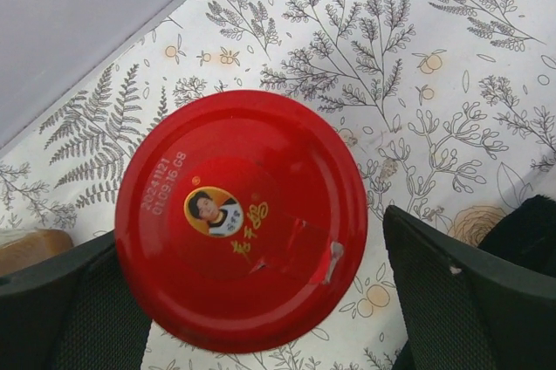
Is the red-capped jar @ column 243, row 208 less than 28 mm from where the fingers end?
no
